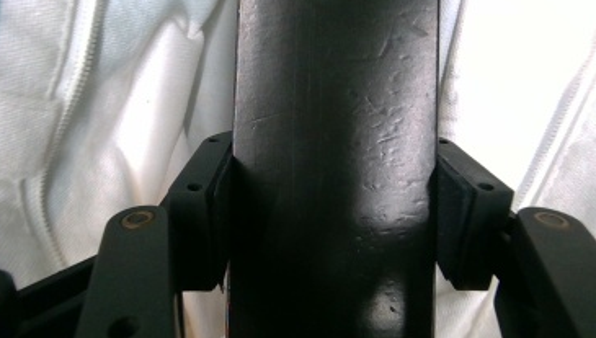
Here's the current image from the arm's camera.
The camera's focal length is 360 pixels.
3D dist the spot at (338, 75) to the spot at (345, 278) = 5 cm
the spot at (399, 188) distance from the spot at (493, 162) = 7 cm
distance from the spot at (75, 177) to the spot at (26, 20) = 6 cm
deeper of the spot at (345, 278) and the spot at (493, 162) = The spot at (493, 162)
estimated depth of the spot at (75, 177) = 13 cm
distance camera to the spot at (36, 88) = 10 cm
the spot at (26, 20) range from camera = 9 cm
